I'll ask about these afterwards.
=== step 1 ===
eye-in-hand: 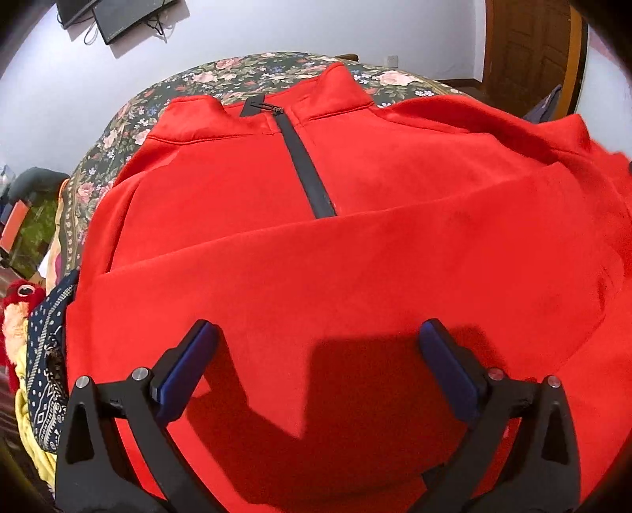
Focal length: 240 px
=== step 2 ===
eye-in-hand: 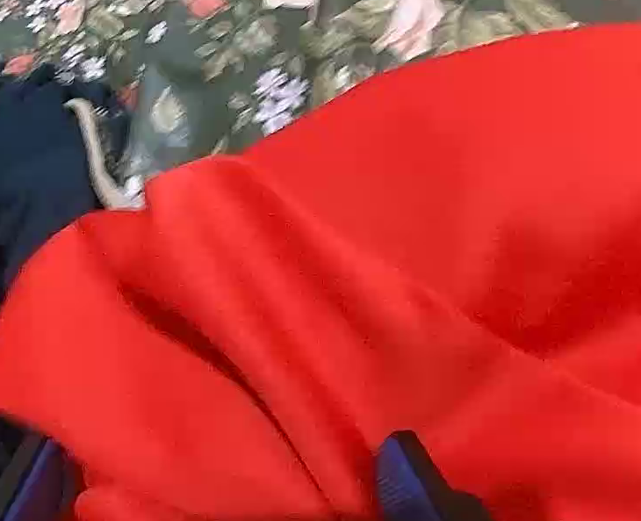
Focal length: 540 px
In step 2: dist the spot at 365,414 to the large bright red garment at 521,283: 4 centimetres
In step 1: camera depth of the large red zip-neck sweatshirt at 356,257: 11 centimetres
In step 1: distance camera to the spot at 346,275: 11 centimetres
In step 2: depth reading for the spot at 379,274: 11 centimetres
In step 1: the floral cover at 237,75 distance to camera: 37 centimetres
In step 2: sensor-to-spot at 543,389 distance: 10 centimetres
